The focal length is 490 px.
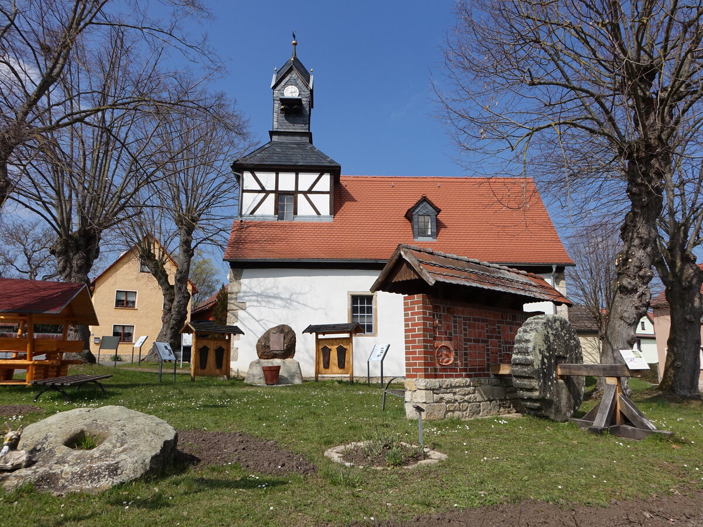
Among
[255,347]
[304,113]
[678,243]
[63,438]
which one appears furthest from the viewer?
[304,113]

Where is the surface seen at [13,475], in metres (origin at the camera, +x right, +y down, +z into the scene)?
(-2.64, 1.65, 3.85)

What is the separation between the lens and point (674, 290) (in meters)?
11.9

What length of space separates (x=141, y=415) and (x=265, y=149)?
1612 centimetres

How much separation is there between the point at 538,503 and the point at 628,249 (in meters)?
8.27

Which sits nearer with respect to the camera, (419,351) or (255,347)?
(419,351)

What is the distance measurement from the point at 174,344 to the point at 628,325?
19295 millimetres

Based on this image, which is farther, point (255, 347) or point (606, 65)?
point (255, 347)

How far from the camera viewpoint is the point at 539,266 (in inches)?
671

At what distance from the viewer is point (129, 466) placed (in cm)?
398

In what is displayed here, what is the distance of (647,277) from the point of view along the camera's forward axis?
1027 cm

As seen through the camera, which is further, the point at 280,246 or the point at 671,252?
the point at 280,246

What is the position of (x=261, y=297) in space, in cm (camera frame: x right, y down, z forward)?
(-296, 113, 1630)

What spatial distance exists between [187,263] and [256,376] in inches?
391

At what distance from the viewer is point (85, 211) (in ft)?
46.3

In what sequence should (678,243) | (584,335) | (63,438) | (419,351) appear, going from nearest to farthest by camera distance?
(63,438) → (419,351) → (678,243) → (584,335)

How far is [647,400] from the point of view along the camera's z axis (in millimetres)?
10836

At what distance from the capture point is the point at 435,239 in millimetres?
18000

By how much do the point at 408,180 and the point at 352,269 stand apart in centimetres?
643

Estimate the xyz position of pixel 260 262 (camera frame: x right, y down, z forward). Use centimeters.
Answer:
(-300, -3, 1639)

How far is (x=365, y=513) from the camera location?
11.7ft

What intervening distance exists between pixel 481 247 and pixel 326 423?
12.4 meters

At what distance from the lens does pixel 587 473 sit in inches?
177
